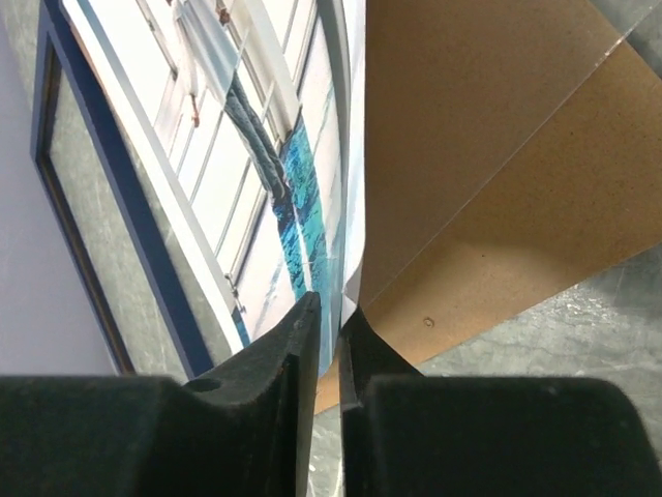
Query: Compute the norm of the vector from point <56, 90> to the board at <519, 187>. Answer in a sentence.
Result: Going straight from point <56, 90> to the board at <519, 187> covers 56.9 cm.
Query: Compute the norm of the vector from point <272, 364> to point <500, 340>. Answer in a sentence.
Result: Going straight from point <272, 364> to point <500, 340> covers 11.3 cm.
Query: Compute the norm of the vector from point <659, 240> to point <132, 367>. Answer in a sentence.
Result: Going straight from point <659, 240> to point <132, 367> covers 68.3 cm.
